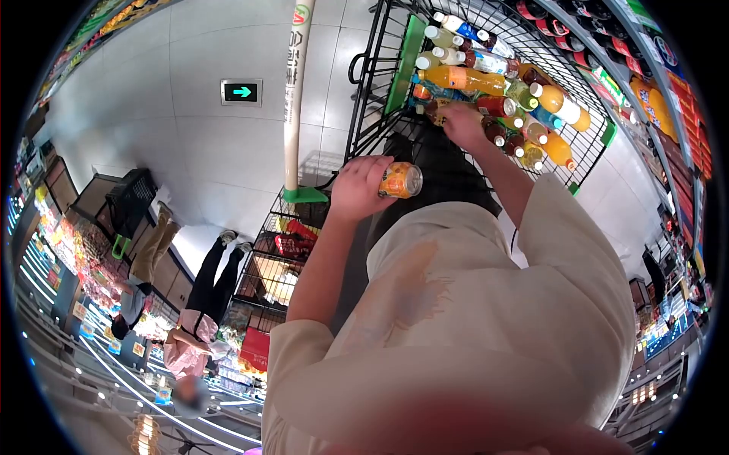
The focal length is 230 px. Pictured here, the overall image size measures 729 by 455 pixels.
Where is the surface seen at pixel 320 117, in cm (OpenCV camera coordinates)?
(-26.4, -66.4, 121.7)

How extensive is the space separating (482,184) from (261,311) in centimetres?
164.7

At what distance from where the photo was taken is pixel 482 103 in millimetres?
552

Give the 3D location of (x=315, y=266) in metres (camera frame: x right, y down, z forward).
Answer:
(-0.091, 0.063, 0.412)

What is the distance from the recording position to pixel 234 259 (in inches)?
82.52

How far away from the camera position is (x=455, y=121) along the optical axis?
0.483 m

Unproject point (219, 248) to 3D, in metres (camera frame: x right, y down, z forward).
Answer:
(-1.477, 0.167, 2.012)

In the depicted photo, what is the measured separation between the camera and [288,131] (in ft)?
1.086

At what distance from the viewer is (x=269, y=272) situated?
1154 mm

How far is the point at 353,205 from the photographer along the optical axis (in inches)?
16.13

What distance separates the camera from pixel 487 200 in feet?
1.762

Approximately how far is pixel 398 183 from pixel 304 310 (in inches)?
11.12

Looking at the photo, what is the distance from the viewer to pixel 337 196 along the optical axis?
1.425 feet

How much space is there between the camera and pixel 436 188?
58.4 cm
